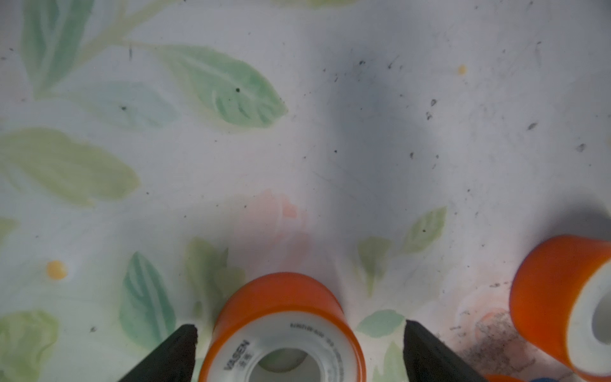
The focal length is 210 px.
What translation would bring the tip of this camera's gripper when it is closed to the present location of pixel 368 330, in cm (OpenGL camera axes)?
(3.8, -1.4, -2.3)

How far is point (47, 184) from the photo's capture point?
9.0 centimetres

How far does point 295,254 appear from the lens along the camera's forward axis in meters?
0.108

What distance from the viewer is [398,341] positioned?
0.122 m

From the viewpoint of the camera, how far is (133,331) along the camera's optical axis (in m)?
0.101

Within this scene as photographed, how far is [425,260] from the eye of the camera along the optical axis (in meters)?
0.119

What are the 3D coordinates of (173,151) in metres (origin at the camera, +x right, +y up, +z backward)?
(-0.056, 0.022, -0.095)

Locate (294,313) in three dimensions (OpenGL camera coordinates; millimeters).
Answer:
(-1, -41, -87)

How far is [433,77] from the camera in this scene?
108 mm

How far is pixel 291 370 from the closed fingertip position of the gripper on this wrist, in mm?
37

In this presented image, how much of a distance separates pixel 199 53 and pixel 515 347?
236 millimetres

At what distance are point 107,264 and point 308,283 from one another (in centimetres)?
9.2

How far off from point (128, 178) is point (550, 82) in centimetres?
21.9

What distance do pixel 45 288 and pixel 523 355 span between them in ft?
0.872

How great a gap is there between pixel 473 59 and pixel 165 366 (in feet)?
0.602

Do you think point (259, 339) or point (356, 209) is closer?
point (259, 339)

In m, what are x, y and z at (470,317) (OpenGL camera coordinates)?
(0.103, -0.063, -0.127)

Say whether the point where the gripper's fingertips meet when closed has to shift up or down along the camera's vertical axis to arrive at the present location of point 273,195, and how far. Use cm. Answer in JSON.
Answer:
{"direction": "up", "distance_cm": 5.4}

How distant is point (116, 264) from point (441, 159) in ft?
0.545

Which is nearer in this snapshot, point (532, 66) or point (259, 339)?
point (259, 339)

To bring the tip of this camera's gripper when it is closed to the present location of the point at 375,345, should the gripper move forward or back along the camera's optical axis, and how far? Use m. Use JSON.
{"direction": "forward", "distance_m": 0.025}

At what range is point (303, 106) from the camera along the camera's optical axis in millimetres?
101

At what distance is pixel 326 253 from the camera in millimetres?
110

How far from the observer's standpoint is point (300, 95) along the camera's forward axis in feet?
0.328
